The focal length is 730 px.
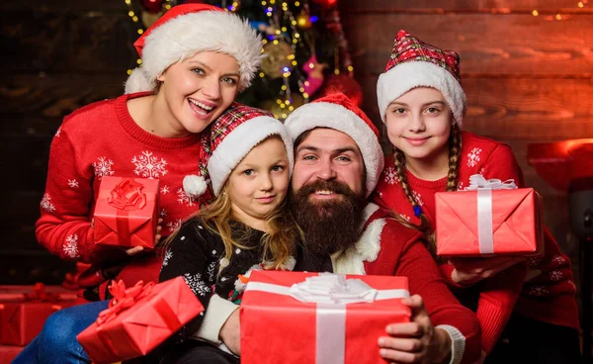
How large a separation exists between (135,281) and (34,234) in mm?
2176

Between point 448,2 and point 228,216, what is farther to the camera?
point 448,2

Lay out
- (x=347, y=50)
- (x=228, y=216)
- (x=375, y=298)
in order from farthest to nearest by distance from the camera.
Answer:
(x=347, y=50)
(x=228, y=216)
(x=375, y=298)

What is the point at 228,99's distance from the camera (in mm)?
2588

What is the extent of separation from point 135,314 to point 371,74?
2746 mm

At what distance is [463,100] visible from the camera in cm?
274

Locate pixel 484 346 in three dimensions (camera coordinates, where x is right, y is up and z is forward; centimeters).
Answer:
(58, -51, 226)

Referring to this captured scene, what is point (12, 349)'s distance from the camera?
3178 millimetres

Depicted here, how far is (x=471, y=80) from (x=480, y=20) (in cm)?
34

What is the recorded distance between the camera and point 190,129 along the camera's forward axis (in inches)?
100

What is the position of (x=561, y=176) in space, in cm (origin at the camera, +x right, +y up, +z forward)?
(141, 3, 389)

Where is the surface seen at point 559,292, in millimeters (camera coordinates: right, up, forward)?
(988, -413, 2738)

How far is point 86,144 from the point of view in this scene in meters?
2.64

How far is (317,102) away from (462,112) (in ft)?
1.83

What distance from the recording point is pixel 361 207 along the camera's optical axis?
2.51m

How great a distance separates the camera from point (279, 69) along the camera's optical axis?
3496mm

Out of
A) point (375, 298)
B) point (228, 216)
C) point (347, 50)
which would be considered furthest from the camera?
point (347, 50)

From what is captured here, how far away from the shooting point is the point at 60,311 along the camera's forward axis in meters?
2.35

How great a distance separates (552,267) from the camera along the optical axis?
2748 mm

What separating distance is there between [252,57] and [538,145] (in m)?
2.18

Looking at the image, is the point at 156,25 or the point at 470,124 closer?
the point at 156,25

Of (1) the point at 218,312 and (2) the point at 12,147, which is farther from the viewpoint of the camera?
(2) the point at 12,147

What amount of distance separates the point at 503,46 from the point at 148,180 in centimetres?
257
